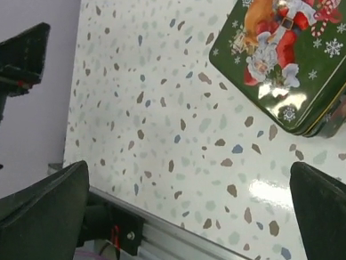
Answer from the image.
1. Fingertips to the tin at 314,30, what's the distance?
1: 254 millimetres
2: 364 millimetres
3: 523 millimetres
1
